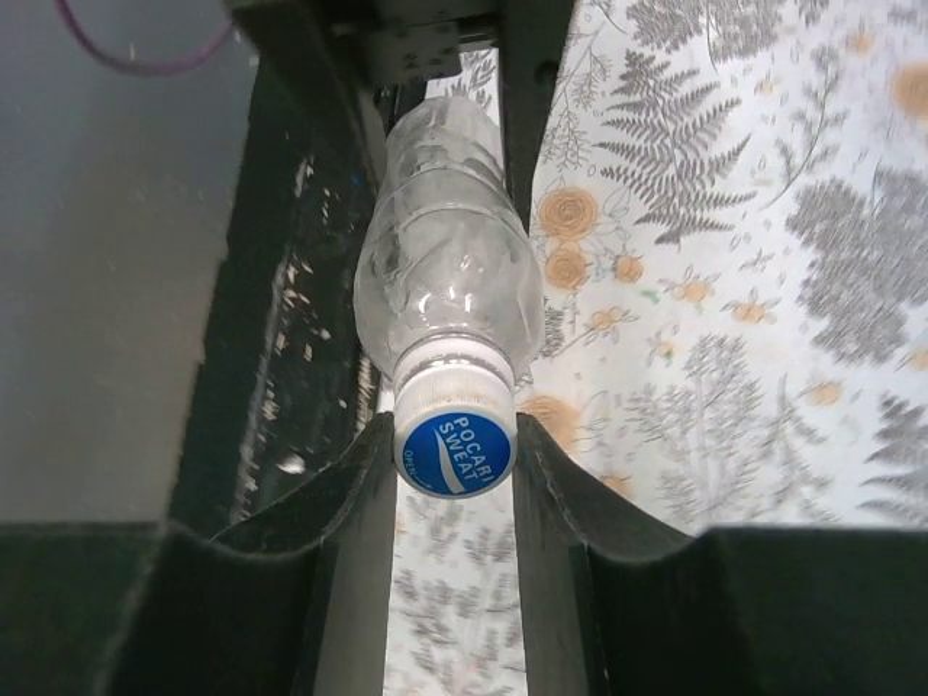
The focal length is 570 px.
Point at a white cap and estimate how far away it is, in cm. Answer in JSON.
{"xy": [456, 406], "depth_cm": 12.5}
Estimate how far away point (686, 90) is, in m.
0.394
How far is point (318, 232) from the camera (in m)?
0.425
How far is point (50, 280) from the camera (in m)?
0.463
